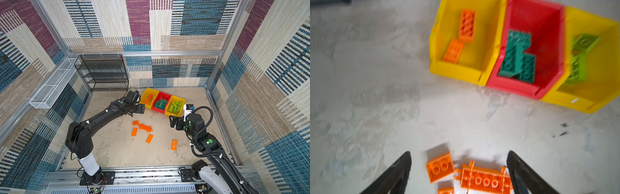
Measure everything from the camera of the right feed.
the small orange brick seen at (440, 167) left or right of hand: Left
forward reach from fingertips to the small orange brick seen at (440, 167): 64 mm
